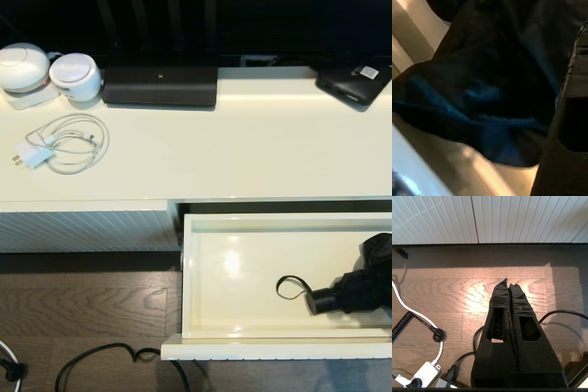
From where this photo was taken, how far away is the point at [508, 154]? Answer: about 25.4 cm
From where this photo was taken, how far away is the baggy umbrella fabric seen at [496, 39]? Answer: about 24.1 cm
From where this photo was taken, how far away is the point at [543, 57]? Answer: about 22.2 cm
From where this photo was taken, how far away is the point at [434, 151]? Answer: about 27.6 cm
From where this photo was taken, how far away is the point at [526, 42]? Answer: about 22.5 cm
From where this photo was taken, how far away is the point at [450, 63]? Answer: about 23.2 cm
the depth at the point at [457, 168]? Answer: about 29.1 cm
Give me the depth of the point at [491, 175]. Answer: about 32.6 cm
